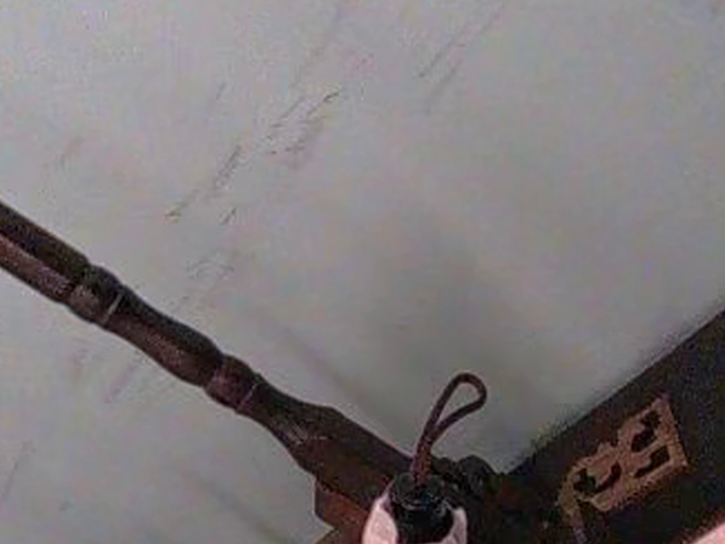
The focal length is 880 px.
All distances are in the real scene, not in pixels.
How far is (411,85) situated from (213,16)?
0.068m

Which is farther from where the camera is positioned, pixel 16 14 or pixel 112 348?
pixel 112 348

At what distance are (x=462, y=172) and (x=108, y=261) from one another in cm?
14.0

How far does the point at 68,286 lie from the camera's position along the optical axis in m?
0.209

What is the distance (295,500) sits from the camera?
41.3 centimetres

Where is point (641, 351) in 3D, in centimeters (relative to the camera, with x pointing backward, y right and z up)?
(-36.1, 11.5, -3.3)

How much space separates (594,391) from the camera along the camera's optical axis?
1.224 feet

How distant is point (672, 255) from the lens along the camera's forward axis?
0.337 meters

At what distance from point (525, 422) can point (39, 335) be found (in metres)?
0.211

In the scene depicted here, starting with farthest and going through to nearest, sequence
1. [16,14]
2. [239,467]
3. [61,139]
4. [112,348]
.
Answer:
[239,467], [112,348], [61,139], [16,14]

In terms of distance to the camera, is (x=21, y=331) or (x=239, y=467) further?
(x=239, y=467)

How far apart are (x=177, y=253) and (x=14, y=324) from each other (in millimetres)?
80

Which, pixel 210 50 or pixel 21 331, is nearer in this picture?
pixel 210 50

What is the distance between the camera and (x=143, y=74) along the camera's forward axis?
30.2 cm

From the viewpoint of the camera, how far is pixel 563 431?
38.6 centimetres

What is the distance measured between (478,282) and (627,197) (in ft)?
0.208

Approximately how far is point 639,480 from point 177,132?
0.207 m

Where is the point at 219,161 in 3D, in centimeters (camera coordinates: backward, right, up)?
(-31.9, -5.1, 3.9)

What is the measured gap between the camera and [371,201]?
0.327 metres

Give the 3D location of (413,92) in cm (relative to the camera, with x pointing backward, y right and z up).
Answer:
(-30.5, 1.7, 6.0)

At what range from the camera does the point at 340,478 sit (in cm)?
23.4

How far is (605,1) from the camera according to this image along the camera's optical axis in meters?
0.288

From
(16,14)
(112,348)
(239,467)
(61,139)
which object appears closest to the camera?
(16,14)
